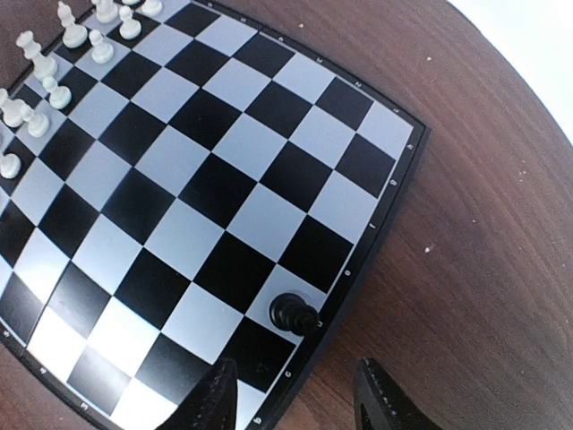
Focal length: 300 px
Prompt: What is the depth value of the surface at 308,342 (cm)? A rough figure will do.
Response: 15 cm

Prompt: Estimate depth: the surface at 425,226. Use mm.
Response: 197 mm

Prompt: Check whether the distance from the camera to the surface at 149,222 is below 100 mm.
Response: no

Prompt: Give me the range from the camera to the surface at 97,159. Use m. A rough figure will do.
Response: 0.15 m

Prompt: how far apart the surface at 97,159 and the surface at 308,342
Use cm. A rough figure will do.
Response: 16 cm

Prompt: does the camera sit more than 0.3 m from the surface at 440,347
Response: no

